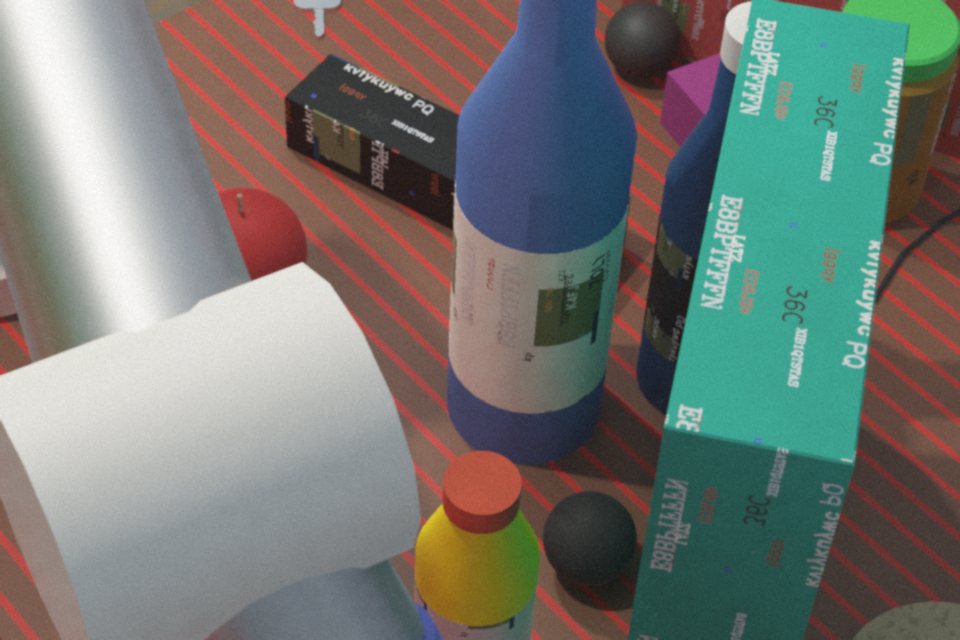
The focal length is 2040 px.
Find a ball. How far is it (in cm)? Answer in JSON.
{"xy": [642, 39], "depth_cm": 112.4}
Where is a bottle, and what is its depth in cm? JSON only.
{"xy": [479, 554], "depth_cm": 78.6}
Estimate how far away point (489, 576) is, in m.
0.792
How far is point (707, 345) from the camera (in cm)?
67.1
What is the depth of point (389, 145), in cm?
105.9
